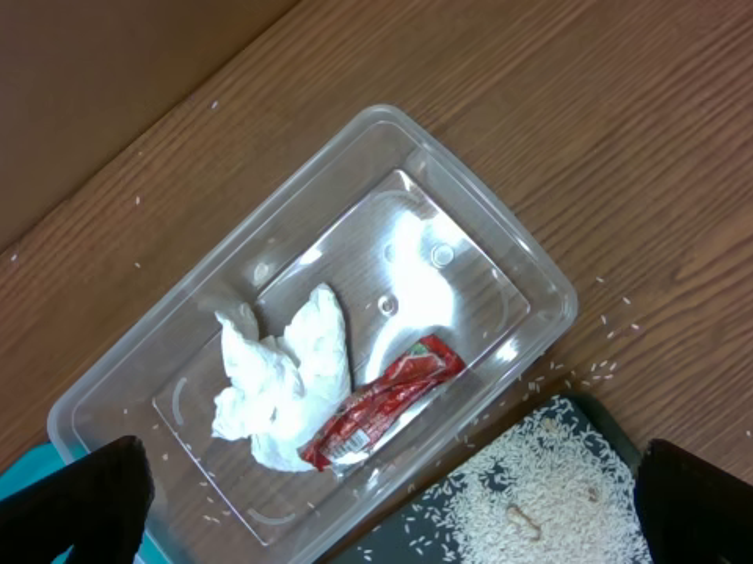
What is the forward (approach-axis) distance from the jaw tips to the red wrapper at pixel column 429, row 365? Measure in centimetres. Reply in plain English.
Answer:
25.4 centimeters in the pointing direction.
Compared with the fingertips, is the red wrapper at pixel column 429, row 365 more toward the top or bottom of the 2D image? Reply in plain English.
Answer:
The red wrapper at pixel column 429, row 365 is nearer the top of the 2D image than the fingertips.
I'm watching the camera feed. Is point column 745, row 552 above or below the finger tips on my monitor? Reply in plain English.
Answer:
Point column 745, row 552 appears below the finger tips in the photo.
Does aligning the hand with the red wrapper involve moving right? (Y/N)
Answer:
Y
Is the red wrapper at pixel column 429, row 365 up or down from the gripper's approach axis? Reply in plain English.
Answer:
Go down.
